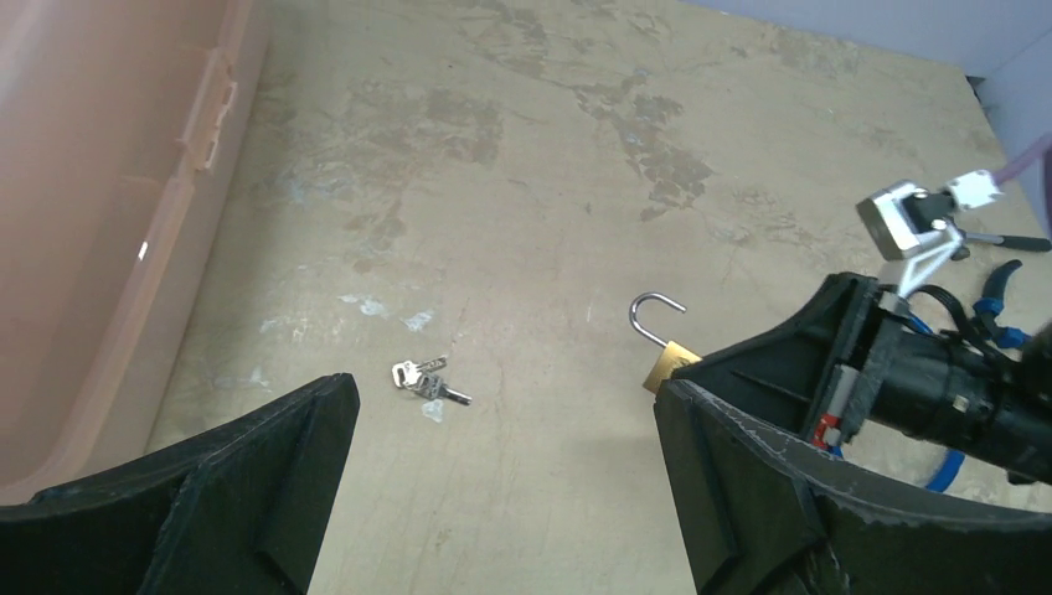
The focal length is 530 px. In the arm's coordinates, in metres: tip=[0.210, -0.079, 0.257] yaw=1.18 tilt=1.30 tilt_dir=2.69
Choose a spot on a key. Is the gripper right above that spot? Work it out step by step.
Key: at (432, 389)
Where the gripper would land: (435, 491)
Offset right in the picture: about -0.008 m
Offset up in the picture: about 0.070 m
Picture right, in the arm's axes = (cos(yaw), sin(yaw)) = (cos(1.18), sin(1.18)) = (0.381, 0.925)
Picture up, in the arm's axes = (-sin(yaw), cos(yaw)) = (-0.925, 0.381)
Move = offset right * picture right + offset up * picture up = -0.008 * (0.381, 0.925) + 0.070 * (-0.925, 0.381) = (-0.068, 0.019) m
Target = tip + move = (0.210, -0.079) + (-0.068, 0.019) = (0.142, -0.060) m
Length of the move = sqrt((-0.068)^2 + 0.019^2) = 0.071 m
Lined up (within 0.02 m)? 0.071 >= 0.02, so no
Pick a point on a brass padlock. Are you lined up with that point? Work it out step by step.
Brass padlock: at (677, 356)
Where the gripper would land: (435, 491)
Offset right in the picture: about 0.142 m
Offset up in the picture: about 0.077 m
Picture right, in the arm's axes = (cos(yaw), sin(yaw)) = (cos(1.18), sin(1.18)) = (0.381, 0.925)
Picture up, in the arm's axes = (-sin(yaw), cos(yaw)) = (-0.925, 0.381)
Move = offset right * picture right + offset up * picture up = 0.142 * (0.381, 0.925) + 0.077 * (-0.925, 0.381) = (-0.017, 0.161) m
Target = tip + move = (0.210, -0.079) + (-0.017, 0.161) = (0.193, 0.082) m
Length of the move = sqrt((-0.017)^2 + 0.161^2) = 0.162 m
Lined up (within 0.02 m)? 0.162 >= 0.02, so no
